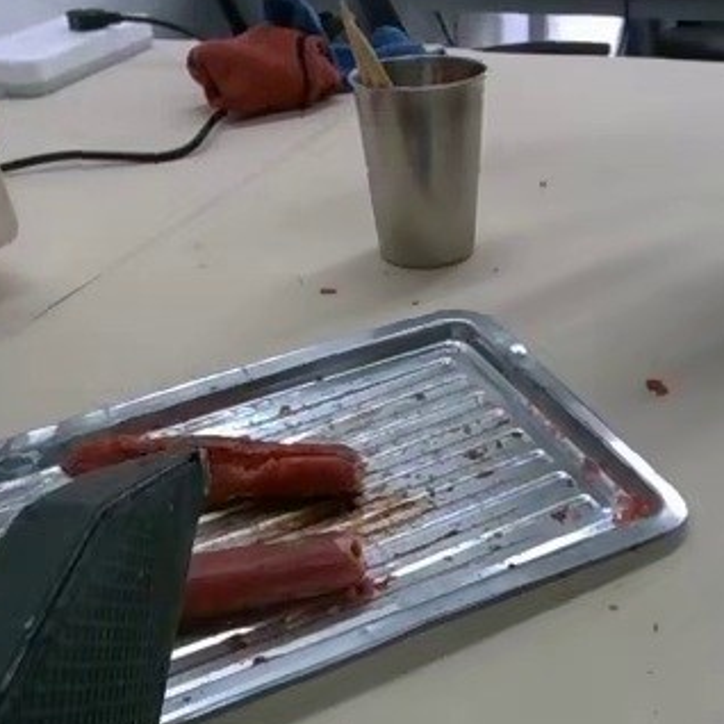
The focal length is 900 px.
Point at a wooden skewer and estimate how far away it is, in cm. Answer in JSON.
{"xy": [372, 73], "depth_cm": 40.7}
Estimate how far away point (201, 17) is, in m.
1.001
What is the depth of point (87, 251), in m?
0.481
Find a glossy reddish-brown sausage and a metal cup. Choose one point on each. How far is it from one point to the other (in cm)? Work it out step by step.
Glossy reddish-brown sausage: pixel (251, 577), depth ≈ 23.7 cm
Metal cup: pixel (424, 119), depth ≈ 39.5 cm
Gap in the image plane ≈ 18.2 cm
Depth gap = 39.5 - 23.7 = 15.8 cm
Distance = sqrt(gap in the image plane^2 + depth gap^2) = sqrt(18.2^2 + 15.8^2) = 24.1 cm
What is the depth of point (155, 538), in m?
0.087
